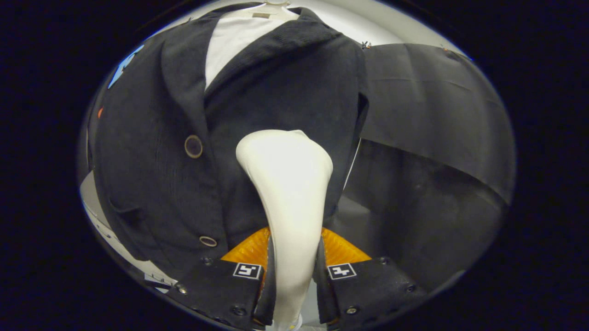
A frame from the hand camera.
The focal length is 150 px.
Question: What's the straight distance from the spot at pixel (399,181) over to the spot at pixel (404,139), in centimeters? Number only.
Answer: 21.4

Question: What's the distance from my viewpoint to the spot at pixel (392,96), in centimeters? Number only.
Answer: 46.1

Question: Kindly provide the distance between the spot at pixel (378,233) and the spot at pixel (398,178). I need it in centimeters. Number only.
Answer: 33.8

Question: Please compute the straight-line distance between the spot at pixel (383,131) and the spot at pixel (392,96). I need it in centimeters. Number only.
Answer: 19.4

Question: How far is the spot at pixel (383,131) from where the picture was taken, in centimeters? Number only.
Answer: 52.7

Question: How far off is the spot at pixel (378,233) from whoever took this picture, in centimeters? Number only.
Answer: 59.7

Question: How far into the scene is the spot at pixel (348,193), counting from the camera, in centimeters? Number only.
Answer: 75.7

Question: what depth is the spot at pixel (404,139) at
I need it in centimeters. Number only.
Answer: 45.1

